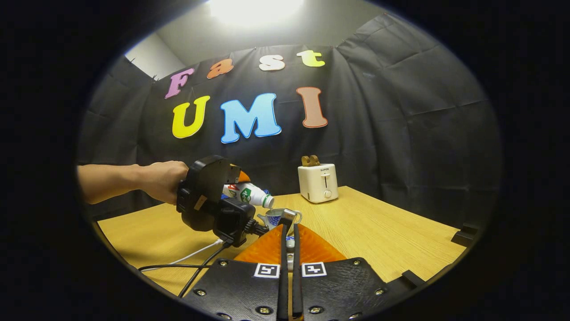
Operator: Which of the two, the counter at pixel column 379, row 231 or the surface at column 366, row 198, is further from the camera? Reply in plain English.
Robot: It's the surface at column 366, row 198.
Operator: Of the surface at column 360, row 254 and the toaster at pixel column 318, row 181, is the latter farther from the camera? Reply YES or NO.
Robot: YES
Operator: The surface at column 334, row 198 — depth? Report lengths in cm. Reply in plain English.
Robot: It's roughly 52.6cm from the lens.
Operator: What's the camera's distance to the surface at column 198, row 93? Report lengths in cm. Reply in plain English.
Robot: I'd say 76.2cm.
